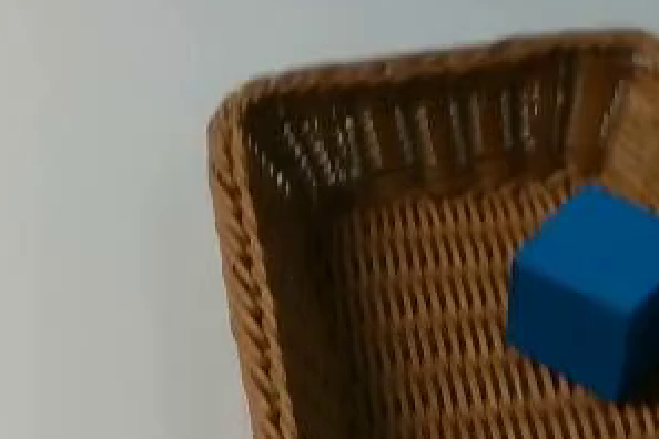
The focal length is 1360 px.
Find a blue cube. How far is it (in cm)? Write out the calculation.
Position in the image: (602, 280)
Opposite edges: (559, 371), (640, 208)
Apparent size = sqrt((640 - 559)**2 + (371 - 208)**2) = 182 px
Real size ~ 6.6 cm
Depth = focal length * real size / apparent size = 1360 * 6.6 / 182 = 49.3 cm
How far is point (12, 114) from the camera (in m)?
0.643
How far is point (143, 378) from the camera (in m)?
0.528
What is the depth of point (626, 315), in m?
0.458
